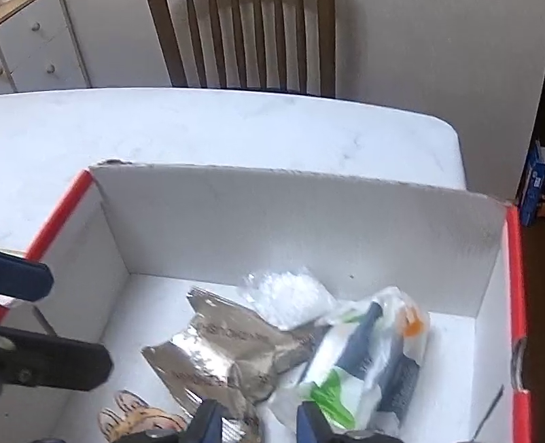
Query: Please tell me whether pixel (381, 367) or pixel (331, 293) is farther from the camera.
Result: Given pixel (381, 367) and pixel (331, 293), the farther one from the lens is pixel (331, 293).
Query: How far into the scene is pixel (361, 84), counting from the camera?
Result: Looking through the camera, pixel (361, 84) is about 1313 mm away.
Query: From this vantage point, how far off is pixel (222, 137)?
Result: Pixel (222, 137) lies at roughly 545 mm from the camera.
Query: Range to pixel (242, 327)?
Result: Seen from the camera, pixel (242, 327) lies at a depth of 318 mm.
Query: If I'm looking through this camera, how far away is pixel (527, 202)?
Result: Along the camera's viewing axis, pixel (527, 202) is 1394 mm out.
